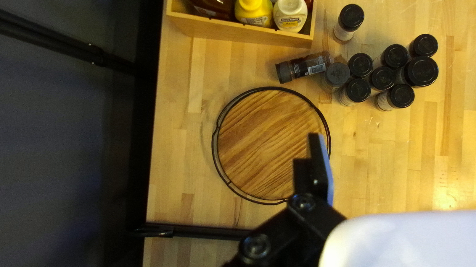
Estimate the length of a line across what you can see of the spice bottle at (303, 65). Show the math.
True size ≈ 11.1 cm
Edge pixels: (277, 74), (329, 58)
Apparent size = √((329 − 277)² + (74 − 58)²) = 54 px
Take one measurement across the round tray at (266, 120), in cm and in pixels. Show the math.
True size ≈ 24.5 cm
Edge pixels: (226, 183), (308, 99)
Apparent size = √((308 − 226)² + (183 − 99)²) = 117 px
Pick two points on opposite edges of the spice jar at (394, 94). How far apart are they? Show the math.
True size ≈ 3.9 cm
Edge pixels: (393, 87), (397, 108)
Apparent size = √((397 − 393)² + (108 − 87)²) = 21 px
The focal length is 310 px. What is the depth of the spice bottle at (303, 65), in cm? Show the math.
Distance = focal length × true size ÷ apparent size = 310 × 11.1 ÷ 54 = 63.7 cm
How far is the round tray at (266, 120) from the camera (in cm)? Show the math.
Distance = focal length × true size ÷ apparent size = 310 × 24.5 ÷ 117 = 64.9 cm
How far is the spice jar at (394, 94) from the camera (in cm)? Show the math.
Distance = focal length × true size ÷ apparent size = 310 × 3.9 ÷ 21 = 57.6 cm
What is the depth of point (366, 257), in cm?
7.1
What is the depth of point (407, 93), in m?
0.56
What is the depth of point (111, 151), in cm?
77.6
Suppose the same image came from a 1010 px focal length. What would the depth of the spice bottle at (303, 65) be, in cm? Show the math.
Distance = focal length × true size ÷ apparent size = 1010 × 11.1 ÷ 54 = 207.6 cm
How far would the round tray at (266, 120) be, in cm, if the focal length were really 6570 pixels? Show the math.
Distance = focal length × true size ÷ apparent size = 6570 × 24.5 ÷ 117 = 1375.8 cm
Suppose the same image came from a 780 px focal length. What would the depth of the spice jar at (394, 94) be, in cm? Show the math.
Distance = focal length × true size ÷ apparent size = 780 × 3.9 ÷ 21 = 144.9 cm
